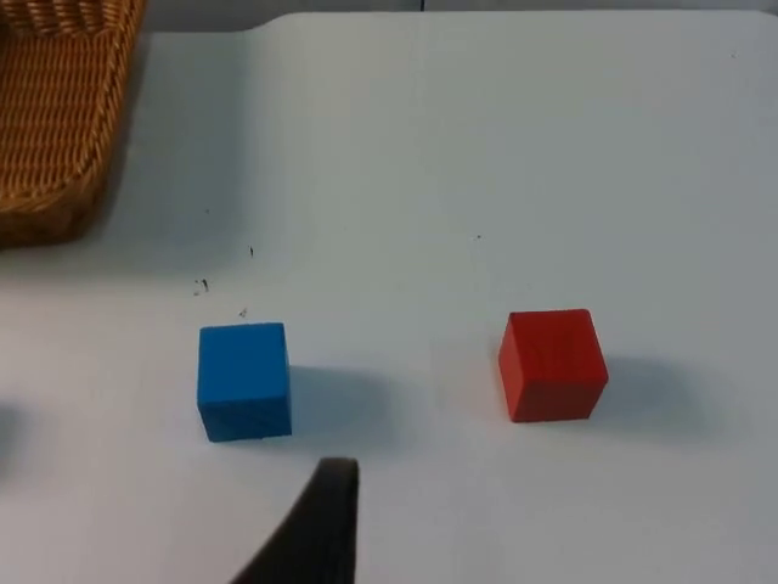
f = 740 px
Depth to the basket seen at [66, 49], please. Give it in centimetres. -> 66.5cm.
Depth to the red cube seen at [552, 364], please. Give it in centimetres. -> 42.5cm.
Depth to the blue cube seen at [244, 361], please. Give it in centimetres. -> 42.3cm.
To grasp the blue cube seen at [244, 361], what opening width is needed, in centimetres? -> 5.0cm.
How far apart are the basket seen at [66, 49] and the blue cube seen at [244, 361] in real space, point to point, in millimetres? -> 411mm.
